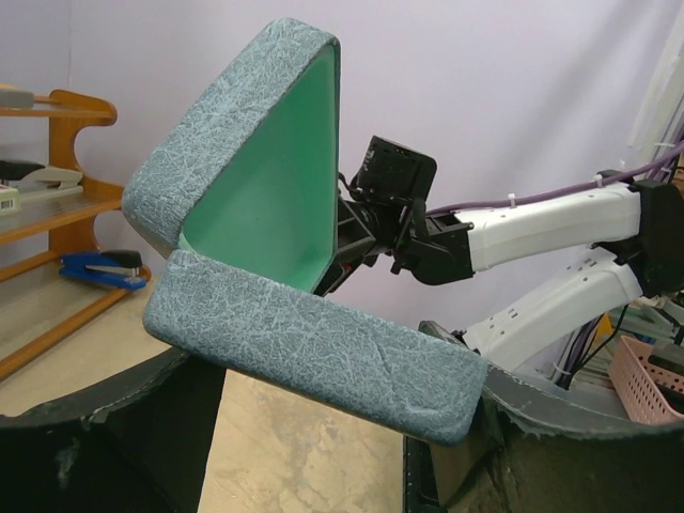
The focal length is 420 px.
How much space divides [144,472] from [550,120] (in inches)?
31.83

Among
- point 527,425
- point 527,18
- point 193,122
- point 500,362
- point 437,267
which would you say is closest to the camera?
point 527,425

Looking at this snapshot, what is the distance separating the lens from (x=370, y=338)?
0.246 feet

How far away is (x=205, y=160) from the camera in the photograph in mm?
86

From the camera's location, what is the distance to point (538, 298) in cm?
48.1

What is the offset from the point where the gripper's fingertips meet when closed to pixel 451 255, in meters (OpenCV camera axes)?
(0.112, -0.029, 0.267)

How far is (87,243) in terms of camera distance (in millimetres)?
741

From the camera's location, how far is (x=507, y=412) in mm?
73

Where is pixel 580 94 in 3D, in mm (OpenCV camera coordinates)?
(403, -285, 709)

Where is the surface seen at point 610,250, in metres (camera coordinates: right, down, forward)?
(0.291, -0.010, 0.455)

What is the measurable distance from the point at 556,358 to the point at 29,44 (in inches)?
41.61

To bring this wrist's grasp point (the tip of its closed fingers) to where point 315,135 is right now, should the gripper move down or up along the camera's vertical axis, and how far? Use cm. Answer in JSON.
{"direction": "up", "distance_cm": 6.3}

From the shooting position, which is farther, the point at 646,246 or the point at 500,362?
the point at 500,362

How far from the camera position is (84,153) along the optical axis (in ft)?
2.594

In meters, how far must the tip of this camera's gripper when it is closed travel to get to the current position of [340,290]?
0.662

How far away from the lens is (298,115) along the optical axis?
0.117 metres

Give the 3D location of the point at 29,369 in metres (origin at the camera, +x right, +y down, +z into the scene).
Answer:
(-0.393, 0.135, 0.508)

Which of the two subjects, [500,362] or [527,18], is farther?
[527,18]

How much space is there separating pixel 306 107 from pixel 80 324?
0.629 metres

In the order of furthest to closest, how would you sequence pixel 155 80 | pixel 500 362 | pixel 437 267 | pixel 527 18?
1. pixel 155 80
2. pixel 527 18
3. pixel 500 362
4. pixel 437 267

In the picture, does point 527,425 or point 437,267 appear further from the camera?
point 437,267

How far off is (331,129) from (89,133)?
2.721 feet

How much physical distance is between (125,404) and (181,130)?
2.21 inches

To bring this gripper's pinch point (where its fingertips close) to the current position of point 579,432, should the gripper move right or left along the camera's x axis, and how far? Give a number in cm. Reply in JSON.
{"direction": "right", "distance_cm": 3.7}

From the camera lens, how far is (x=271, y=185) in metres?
0.123

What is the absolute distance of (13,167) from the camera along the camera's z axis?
1.888 feet

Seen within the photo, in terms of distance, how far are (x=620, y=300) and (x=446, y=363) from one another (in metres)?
0.468
